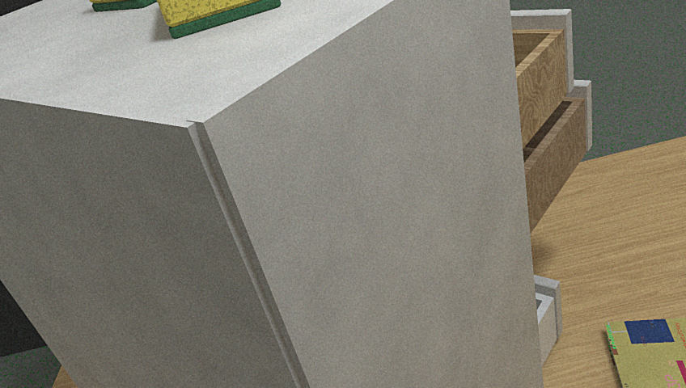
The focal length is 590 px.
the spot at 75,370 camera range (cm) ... 59.6
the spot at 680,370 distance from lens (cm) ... 53.0
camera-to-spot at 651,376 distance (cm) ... 53.3
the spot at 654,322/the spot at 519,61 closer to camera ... spot at 519,61
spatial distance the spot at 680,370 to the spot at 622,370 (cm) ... 4.8
